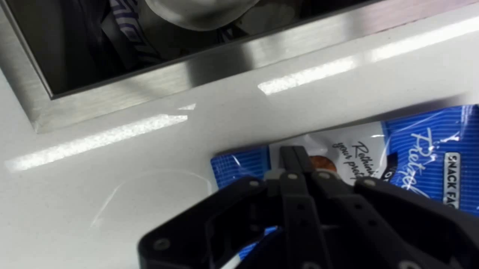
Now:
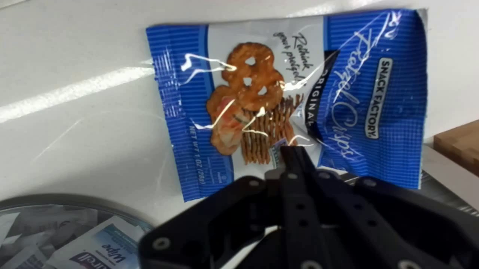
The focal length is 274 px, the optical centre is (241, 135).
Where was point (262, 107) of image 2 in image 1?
hidden
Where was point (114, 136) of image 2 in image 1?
hidden
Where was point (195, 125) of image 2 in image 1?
hidden
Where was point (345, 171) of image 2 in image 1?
hidden
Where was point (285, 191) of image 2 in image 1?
on the gripper
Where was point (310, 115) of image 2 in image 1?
hidden
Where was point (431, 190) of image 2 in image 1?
out of view
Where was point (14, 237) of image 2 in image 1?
out of view
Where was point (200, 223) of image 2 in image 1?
on the gripper
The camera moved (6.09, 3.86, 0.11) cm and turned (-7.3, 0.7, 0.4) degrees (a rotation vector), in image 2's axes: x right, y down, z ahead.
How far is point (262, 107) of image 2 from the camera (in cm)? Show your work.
Same point in image 1: hidden, so can't triangulate
Depth by eye ≈ 18.8 cm
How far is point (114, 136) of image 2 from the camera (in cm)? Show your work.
Same point in image 1: hidden, so can't triangulate
Depth by eye ≈ 20.0 cm
